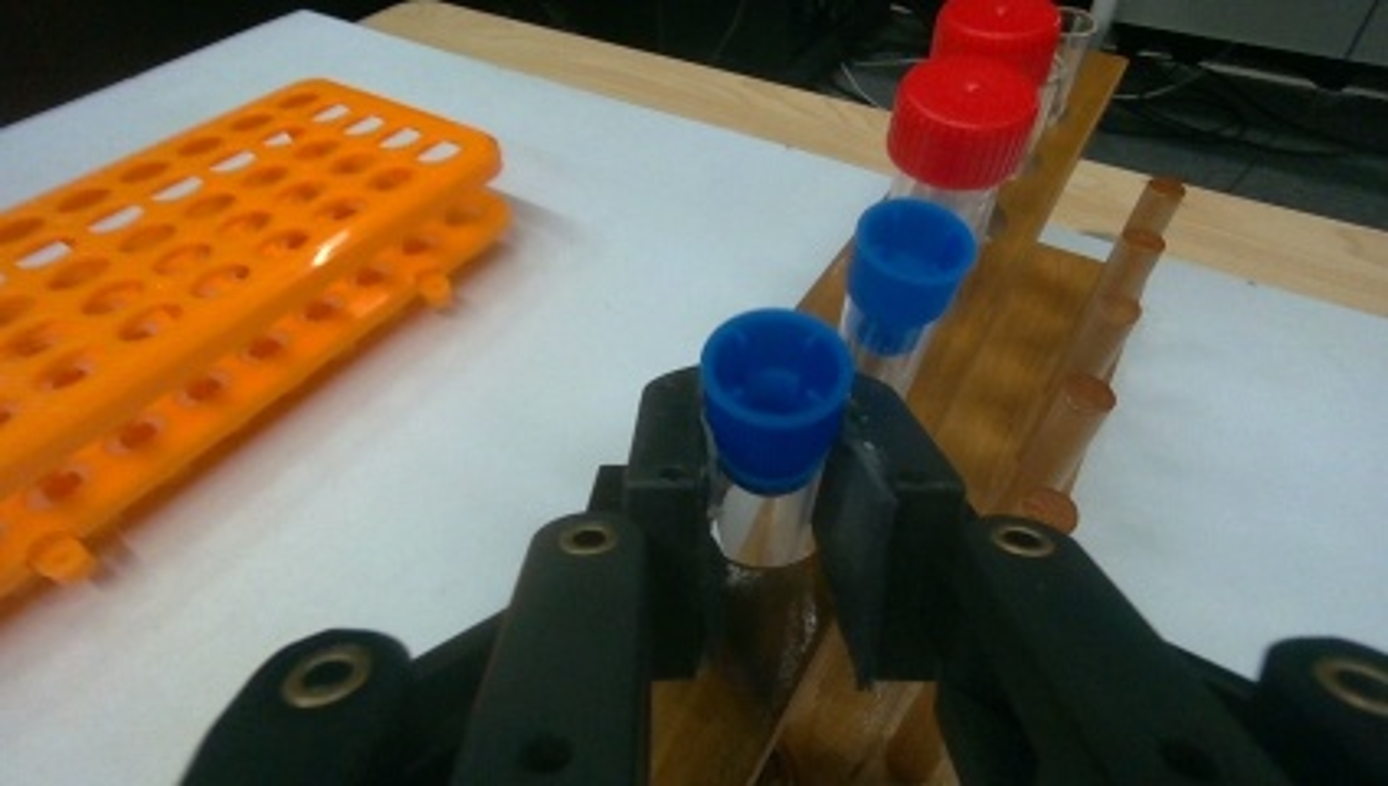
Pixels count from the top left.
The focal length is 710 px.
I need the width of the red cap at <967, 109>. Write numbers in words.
Two centimetres.

